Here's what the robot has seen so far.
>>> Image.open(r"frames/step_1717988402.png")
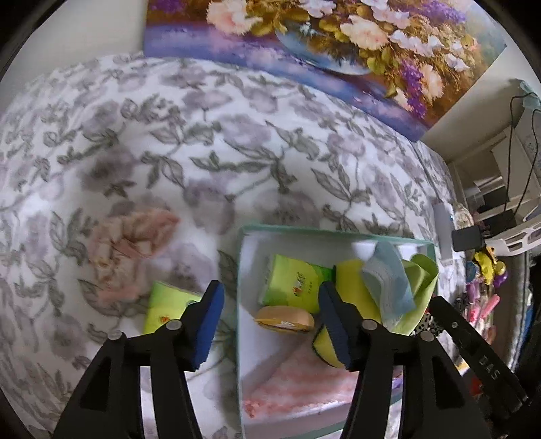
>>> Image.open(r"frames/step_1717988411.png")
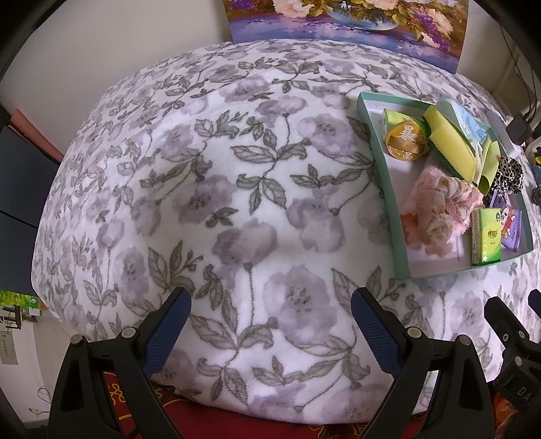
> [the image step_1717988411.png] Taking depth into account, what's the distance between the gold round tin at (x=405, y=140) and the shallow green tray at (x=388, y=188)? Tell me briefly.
approx 6.5 cm
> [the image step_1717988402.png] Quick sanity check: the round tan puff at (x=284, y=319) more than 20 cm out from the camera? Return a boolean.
False
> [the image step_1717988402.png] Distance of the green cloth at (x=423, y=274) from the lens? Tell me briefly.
Its depth is about 18.9 cm.
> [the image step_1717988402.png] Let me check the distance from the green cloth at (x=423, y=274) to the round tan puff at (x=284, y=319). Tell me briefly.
About 17.4 cm apart.
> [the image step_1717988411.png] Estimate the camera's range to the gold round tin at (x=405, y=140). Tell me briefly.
Around 17.2 cm.
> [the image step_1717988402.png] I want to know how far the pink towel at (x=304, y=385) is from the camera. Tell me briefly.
That's 14.8 cm.
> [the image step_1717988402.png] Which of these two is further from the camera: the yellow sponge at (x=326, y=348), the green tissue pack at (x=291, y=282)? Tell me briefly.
It's the green tissue pack.
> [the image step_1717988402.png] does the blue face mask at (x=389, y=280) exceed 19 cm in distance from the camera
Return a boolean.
False
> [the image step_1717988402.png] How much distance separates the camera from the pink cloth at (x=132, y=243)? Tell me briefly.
Close to 14.6 cm.
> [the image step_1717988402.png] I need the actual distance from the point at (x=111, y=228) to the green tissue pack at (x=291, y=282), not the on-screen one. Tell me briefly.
Straight line: 16.1 cm.
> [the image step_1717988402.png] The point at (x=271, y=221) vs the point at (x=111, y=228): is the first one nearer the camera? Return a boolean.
False
